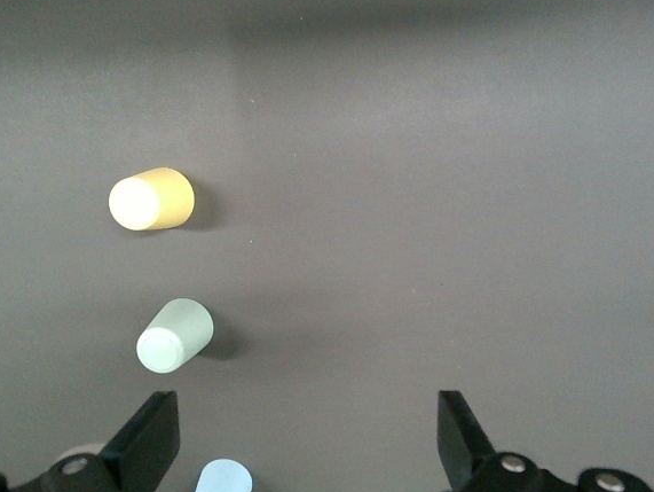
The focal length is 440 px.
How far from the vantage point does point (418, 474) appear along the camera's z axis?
62.0 centimetres

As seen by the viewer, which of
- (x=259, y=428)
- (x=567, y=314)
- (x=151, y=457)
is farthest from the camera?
(x=259, y=428)

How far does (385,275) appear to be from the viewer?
0.568m

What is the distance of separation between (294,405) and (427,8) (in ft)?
1.725

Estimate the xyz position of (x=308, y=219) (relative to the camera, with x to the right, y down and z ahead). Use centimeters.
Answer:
(-2.3, -3.3, 55.8)

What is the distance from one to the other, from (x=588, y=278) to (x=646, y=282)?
0.245 feet

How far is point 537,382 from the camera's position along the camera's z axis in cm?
58.7

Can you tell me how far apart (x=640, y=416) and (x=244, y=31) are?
715 mm

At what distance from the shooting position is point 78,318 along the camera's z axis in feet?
1.951

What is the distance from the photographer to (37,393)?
0.618 m

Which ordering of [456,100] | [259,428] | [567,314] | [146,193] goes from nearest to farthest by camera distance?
[146,193], [456,100], [567,314], [259,428]

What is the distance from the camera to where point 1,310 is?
0.596m

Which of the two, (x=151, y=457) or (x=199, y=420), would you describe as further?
(x=199, y=420)

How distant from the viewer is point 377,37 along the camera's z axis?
1.686ft

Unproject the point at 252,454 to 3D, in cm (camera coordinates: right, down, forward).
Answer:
(-10.6, 29.6, 62.4)

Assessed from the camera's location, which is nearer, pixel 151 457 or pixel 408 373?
pixel 151 457

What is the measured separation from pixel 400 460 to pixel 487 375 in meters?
0.172

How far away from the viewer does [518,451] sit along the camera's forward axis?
0.608 m

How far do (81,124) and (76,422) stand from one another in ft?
1.355

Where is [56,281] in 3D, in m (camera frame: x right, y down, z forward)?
(-0.360, 0.047, 0.586)

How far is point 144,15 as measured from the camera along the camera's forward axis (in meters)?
0.519

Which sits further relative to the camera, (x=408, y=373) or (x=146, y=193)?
(x=408, y=373)

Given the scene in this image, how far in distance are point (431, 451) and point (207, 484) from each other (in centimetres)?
30.8
